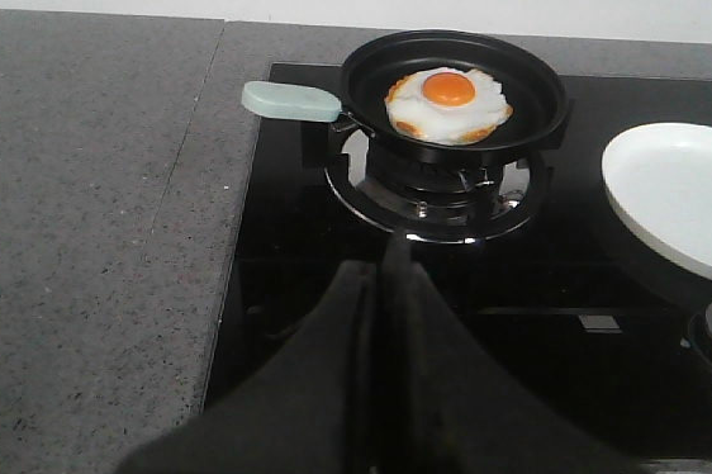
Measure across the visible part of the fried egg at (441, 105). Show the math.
Physical size ≈ 9.3 cm
Edge pixels: (385, 103), (512, 109)
Size in pixels = √((512 - 385)² + (109 - 103)²) = 127 px
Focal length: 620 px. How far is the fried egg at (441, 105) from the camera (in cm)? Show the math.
Distance = focal length · physical size / size in pixels = 620 · 9.3 / 127 = 45.4 cm
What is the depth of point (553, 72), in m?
0.463
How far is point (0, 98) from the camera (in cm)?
54.7
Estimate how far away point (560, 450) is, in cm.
6.0
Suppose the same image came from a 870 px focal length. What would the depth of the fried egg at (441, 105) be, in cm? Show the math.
Distance = focal length · physical size / size in pixels = 870 · 9.3 / 127 = 63.7 cm
